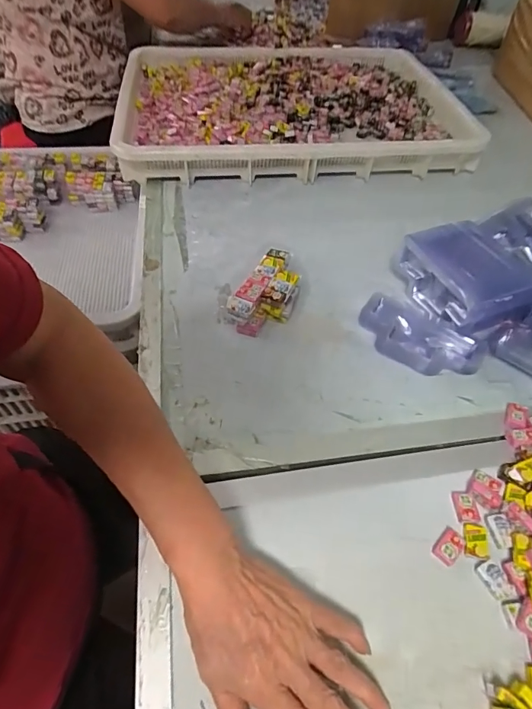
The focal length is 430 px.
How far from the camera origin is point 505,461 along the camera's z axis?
0.408 meters

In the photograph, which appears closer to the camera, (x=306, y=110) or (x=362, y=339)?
(x=362, y=339)

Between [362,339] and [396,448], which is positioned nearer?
[396,448]

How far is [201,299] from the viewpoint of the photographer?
0.538 m

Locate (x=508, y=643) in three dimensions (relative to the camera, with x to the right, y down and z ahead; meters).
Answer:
(0.181, 0.215, 0.317)

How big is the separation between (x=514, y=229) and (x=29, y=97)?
1037 mm

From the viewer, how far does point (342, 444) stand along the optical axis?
16.46 inches

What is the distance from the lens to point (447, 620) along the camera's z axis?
1.073 feet

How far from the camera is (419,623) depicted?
326 mm

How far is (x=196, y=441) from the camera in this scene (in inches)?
16.27

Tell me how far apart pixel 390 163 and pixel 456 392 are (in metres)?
0.450

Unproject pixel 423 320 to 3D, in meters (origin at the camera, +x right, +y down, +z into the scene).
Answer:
(0.189, -0.041, 0.512)

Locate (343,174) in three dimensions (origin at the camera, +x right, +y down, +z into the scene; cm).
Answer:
(13.4, -31.1, 73.9)

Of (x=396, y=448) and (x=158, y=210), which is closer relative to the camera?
(x=396, y=448)

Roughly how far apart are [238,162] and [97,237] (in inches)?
12.36

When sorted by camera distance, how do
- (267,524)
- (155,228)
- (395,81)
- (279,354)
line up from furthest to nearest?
(395,81), (155,228), (279,354), (267,524)

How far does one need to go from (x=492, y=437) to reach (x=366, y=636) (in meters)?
0.225

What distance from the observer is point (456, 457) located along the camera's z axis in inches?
16.20

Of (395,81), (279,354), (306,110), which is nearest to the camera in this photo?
(279,354)

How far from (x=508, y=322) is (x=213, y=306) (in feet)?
1.154

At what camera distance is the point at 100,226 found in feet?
2.621

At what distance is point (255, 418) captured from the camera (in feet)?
1.428

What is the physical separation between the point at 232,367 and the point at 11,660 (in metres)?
0.300
